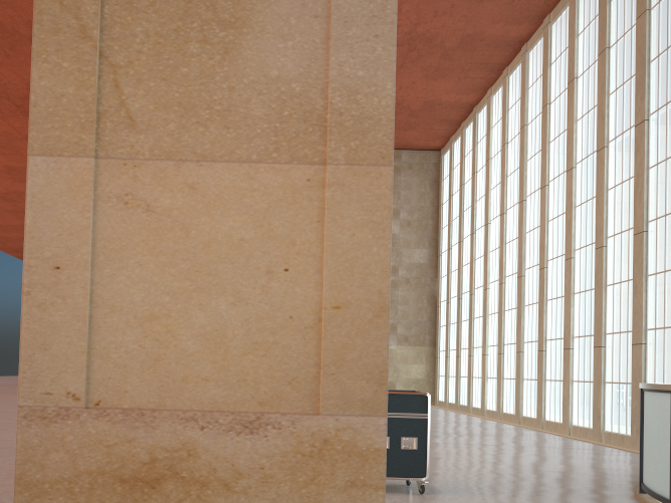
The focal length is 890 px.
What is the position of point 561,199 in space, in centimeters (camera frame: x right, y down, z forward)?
(911, -207, 3722)

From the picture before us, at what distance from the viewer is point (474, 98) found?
51643 mm

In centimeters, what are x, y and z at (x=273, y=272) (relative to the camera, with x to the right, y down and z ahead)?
(-51, 17, 733)

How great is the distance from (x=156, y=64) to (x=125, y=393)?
2742mm

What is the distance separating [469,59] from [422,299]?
20872mm

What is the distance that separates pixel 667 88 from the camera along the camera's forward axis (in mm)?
27911

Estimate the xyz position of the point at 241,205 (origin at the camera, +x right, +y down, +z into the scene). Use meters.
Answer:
(-0.78, -0.38, 7.39)

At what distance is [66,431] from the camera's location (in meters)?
7.00

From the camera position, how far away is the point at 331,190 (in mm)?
7428

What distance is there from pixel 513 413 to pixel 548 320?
6418 millimetres

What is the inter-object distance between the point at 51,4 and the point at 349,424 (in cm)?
426

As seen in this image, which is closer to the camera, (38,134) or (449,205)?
(38,134)

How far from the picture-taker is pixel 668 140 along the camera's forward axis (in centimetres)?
2765

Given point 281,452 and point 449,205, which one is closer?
point 281,452

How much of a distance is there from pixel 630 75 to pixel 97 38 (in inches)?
1043

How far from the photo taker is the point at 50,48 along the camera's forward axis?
741cm

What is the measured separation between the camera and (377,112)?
754cm

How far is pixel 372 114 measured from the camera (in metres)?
7.54

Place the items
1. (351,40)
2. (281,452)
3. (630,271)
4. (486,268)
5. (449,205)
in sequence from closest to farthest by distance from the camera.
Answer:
(281,452) < (351,40) < (630,271) < (486,268) < (449,205)

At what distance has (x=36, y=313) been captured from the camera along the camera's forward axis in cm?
711

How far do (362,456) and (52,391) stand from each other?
8.47 feet

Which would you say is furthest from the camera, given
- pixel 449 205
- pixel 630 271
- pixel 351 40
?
pixel 449 205

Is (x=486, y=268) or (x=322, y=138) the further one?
(x=486, y=268)
